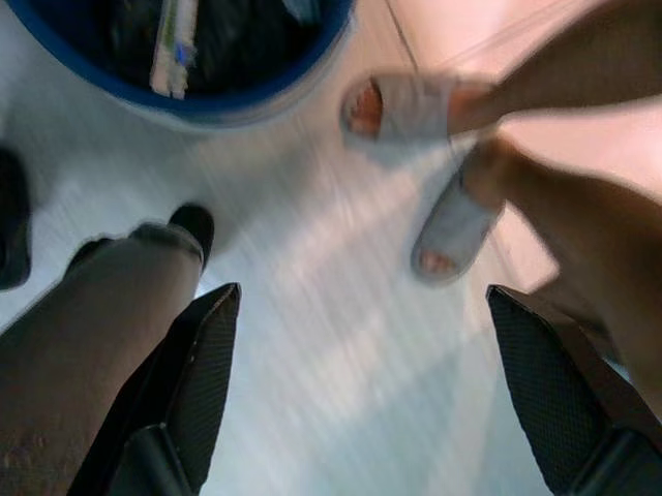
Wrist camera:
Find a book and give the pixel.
I can't tell, because I don't see any book.
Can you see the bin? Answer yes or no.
Yes.
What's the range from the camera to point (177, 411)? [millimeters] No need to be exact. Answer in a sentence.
It's roughly 69 mm from the lens.
